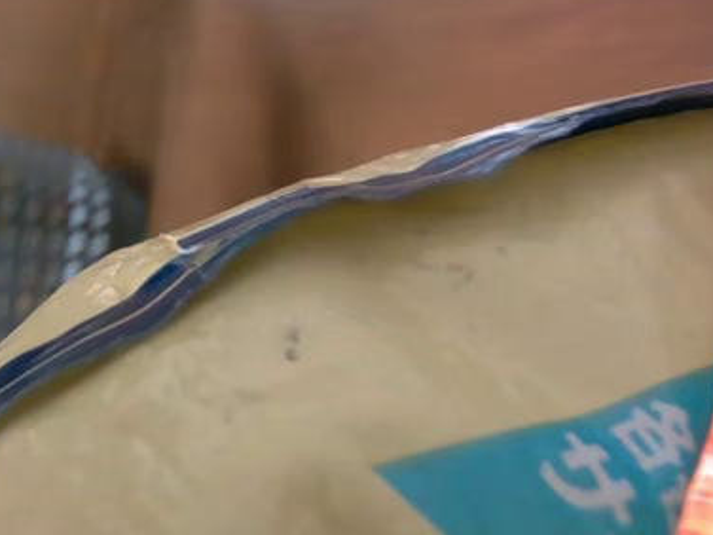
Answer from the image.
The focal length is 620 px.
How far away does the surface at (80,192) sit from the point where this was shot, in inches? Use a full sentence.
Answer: From where the picture was taken, the surface at (80,192) is about 24.1in away.
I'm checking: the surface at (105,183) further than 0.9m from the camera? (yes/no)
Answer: No
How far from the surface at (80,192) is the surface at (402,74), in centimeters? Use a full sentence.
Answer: As the crow flies, the surface at (402,74) to the surface at (80,192) is 41.2cm.
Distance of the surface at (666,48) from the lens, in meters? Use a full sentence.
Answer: The surface at (666,48) sits 0.228m from the camera.
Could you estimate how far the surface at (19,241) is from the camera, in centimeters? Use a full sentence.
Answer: In camera coordinates, the surface at (19,241) has a depth of 56.8cm.
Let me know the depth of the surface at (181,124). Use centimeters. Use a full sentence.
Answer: In camera coordinates, the surface at (181,124) has a depth of 59.5cm.
